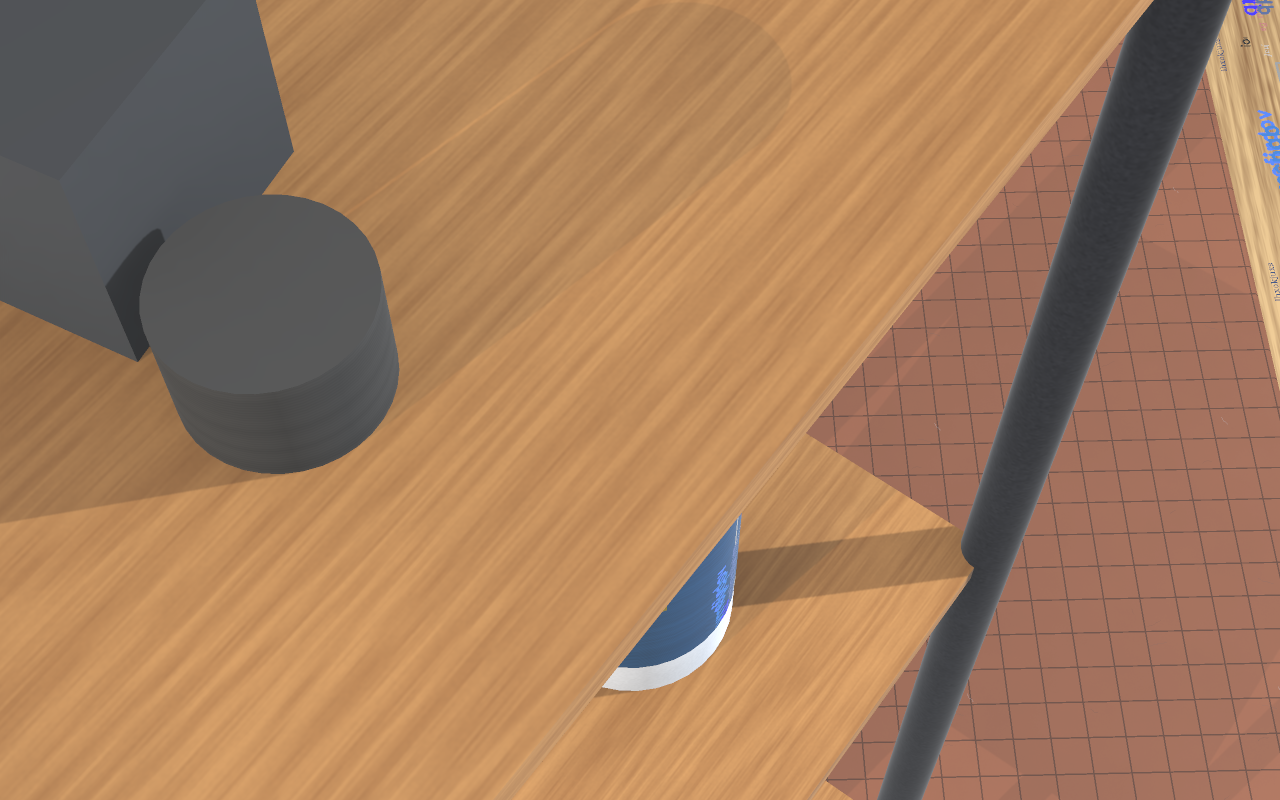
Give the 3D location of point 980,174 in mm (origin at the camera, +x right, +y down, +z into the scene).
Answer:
(49, -32, 270)

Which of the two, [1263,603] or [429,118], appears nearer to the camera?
[429,118]

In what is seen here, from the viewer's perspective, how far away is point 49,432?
0.25m

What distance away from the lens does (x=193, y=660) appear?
9.12 inches

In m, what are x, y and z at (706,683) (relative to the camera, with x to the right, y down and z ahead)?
(0.017, 0.071, 0.474)

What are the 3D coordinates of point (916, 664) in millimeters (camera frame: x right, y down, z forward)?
(143, 137, 975)

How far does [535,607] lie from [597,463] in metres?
0.02

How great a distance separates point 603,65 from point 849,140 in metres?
0.04

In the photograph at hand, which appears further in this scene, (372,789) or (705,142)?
(705,142)

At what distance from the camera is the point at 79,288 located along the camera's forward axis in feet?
0.80

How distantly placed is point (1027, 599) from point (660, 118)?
0.76 metres

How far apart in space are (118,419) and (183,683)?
0.130 ft

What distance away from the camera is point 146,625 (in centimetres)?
23.4

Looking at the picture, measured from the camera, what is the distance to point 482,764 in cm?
22.5

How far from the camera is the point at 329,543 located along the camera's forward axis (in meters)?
0.24

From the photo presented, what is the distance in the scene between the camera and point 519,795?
0.46m

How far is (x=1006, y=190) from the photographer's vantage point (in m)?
1.13

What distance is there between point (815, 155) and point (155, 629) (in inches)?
4.45

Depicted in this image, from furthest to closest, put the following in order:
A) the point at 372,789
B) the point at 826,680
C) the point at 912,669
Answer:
1. the point at 912,669
2. the point at 826,680
3. the point at 372,789

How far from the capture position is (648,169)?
0.27m

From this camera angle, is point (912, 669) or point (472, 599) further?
point (912, 669)

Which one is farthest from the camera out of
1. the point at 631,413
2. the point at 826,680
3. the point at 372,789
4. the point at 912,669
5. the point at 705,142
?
the point at 912,669

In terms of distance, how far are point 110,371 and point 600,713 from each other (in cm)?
24.0
